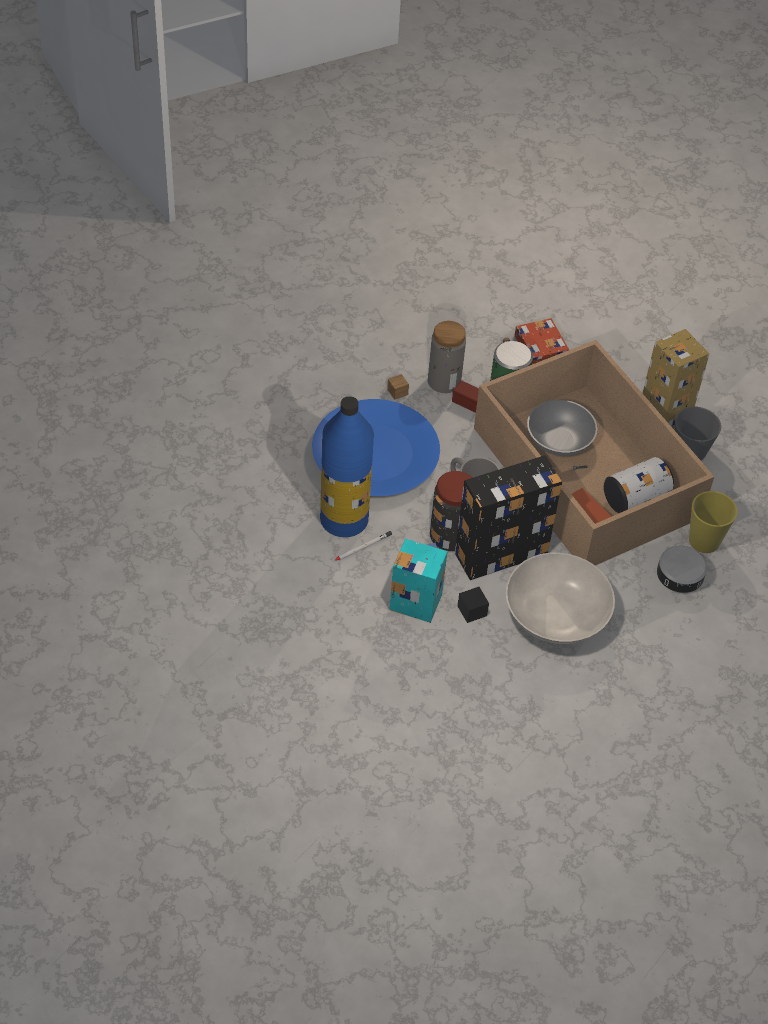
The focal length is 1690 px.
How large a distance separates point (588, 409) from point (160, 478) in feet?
2.72

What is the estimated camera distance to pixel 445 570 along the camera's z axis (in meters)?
3.00

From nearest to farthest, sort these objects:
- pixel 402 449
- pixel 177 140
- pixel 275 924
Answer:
pixel 275 924 < pixel 402 449 < pixel 177 140

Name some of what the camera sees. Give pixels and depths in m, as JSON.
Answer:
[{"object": "can", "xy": [681, 569], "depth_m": 2.987}, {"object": "box", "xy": [417, 580], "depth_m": 2.852}]

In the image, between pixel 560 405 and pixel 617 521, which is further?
pixel 560 405

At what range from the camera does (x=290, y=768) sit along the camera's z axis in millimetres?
2741

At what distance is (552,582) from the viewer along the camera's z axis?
2.99m

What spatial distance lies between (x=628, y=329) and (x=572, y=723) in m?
0.94

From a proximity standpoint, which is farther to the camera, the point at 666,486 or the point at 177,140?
the point at 177,140

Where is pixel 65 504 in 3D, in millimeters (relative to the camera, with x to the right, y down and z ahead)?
(-576, -14, 3058)

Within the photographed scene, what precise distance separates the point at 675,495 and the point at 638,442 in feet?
0.76

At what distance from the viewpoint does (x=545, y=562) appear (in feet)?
9.79

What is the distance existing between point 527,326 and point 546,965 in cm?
132.5

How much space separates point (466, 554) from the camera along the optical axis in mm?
2970

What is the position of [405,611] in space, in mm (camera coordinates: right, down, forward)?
(37, 172, 2932)

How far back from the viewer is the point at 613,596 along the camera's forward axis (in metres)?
2.93

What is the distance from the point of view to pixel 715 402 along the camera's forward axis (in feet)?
10.79

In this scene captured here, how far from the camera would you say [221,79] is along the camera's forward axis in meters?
3.83
